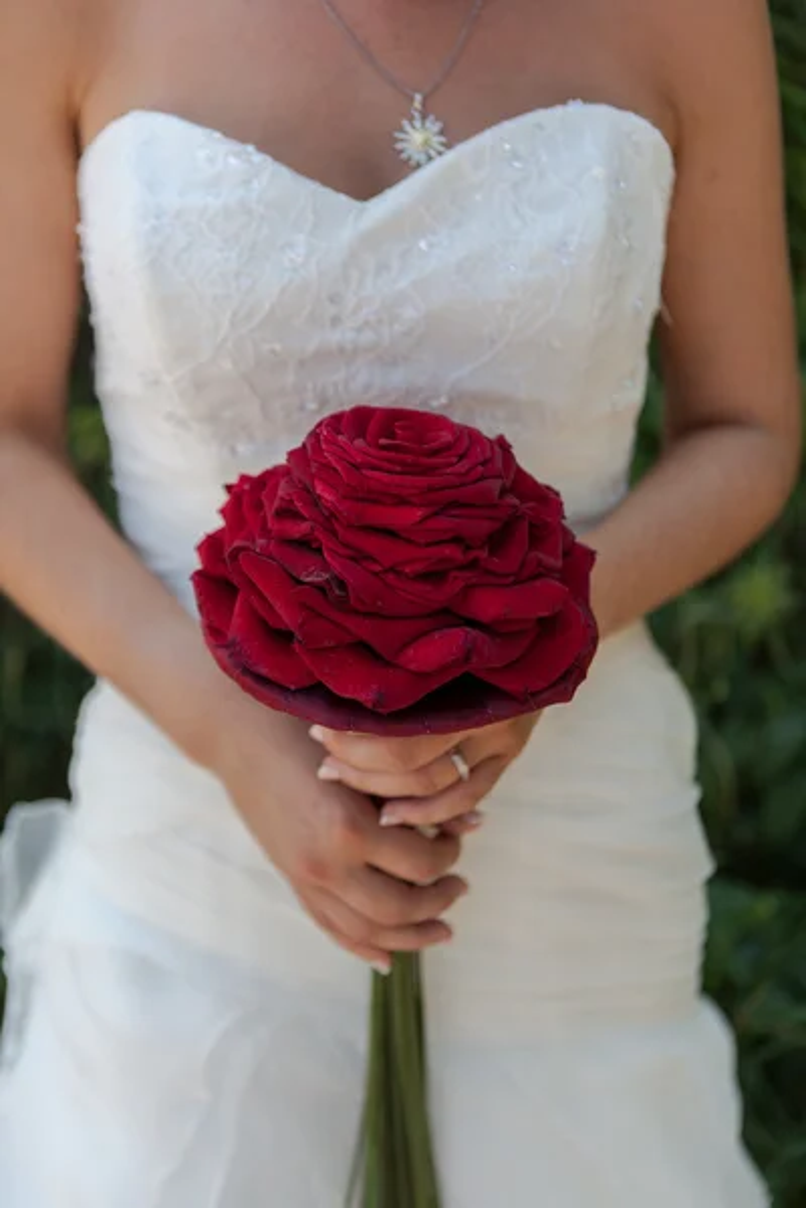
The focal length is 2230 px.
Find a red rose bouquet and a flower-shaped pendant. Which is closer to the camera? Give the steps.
Red rose bouquet: at (399, 649), depth: about 83.3 cm
Flower-shaped pendant: at (420, 137), depth: about 107.5 cm
Comparison: 83.3 < 107.5
Answer: red rose bouquet
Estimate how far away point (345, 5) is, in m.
1.103
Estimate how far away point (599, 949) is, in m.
1.125
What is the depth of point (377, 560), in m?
0.831
